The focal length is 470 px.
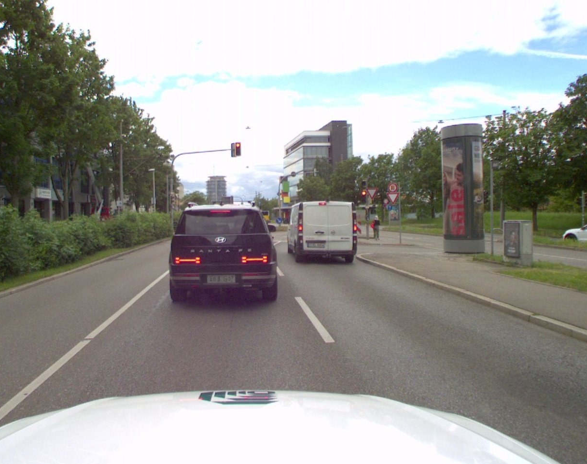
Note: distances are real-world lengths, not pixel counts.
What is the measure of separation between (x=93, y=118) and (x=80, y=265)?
70.6ft

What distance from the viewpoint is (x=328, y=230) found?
14.6 metres

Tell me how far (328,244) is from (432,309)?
22.8 feet

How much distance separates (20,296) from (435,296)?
27.3 ft

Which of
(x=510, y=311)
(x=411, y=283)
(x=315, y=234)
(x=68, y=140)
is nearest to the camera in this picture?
(x=510, y=311)

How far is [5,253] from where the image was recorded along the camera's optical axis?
34.1 ft

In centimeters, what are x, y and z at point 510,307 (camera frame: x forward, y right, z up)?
(764, 319, -111)

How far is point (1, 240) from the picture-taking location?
34.5 ft

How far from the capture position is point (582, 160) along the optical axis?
41774 mm

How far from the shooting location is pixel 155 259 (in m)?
16.7

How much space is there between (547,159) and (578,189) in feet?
17.9

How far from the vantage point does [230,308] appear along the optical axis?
760 centimetres

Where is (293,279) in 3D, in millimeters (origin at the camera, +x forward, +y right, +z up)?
(10974, -83, -1080)

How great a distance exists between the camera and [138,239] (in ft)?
76.0

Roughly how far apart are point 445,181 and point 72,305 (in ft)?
49.2

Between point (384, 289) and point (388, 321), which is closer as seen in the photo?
point (388, 321)

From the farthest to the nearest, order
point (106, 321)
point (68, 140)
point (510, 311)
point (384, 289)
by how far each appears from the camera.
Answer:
point (68, 140) > point (384, 289) > point (510, 311) > point (106, 321)

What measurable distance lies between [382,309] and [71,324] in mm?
4766

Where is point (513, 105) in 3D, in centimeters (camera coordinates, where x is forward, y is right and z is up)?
(4052, 1742, 1019)

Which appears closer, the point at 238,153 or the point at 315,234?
the point at 315,234

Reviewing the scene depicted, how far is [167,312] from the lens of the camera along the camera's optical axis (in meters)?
7.23

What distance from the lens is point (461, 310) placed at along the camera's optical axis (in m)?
7.88

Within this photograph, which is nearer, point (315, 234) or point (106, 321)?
point (106, 321)
